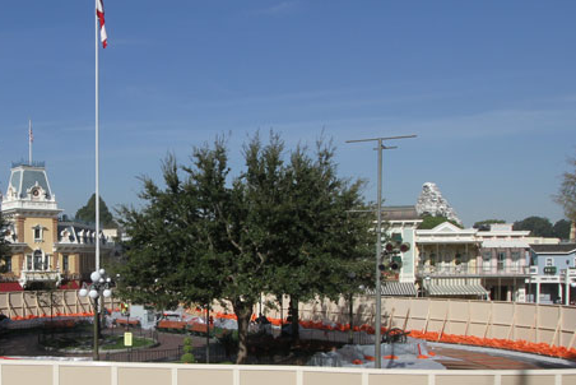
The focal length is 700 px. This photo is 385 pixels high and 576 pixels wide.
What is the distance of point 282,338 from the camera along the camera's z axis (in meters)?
33.7

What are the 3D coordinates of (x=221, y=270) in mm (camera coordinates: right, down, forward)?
(-2341, 2721, 24119)

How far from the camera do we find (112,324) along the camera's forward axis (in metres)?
43.8

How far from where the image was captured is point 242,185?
25.5 m

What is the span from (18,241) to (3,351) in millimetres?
46114

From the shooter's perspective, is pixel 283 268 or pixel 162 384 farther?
pixel 283 268

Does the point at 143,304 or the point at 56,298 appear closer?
the point at 143,304

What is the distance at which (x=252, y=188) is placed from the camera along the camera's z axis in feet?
83.6

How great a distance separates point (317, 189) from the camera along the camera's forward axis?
26437 mm

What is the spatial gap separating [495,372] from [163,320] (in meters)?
33.5

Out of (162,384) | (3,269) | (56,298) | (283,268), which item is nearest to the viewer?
(162,384)

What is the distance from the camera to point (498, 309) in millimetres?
35616

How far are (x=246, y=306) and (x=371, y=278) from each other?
13295mm

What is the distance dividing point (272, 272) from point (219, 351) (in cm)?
836

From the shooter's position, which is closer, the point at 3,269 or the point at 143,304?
the point at 143,304

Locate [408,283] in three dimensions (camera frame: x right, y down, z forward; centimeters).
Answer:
(1058, 841, 6573)

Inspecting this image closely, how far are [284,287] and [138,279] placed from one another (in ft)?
17.9

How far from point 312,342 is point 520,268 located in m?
41.9

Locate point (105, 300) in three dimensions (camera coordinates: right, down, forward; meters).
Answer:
(-13.05, 7.66, 48.40)

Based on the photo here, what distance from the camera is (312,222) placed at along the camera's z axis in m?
25.6

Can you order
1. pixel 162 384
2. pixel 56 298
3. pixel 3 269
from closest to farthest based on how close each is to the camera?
pixel 162 384, pixel 3 269, pixel 56 298

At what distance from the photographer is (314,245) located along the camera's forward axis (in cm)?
2534

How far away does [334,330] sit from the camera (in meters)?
38.6
